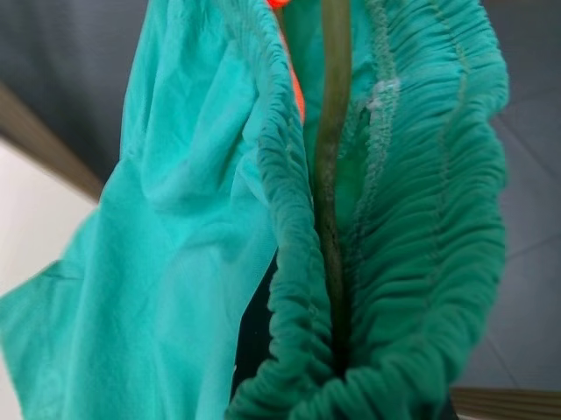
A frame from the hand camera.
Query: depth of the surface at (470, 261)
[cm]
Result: 7.1
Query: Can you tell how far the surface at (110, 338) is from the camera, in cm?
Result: 16.7
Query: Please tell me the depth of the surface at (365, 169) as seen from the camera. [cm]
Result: 9.1
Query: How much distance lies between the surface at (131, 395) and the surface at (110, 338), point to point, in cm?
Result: 3.0
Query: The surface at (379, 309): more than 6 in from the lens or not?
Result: No.
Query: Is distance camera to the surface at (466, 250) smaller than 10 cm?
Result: Yes.
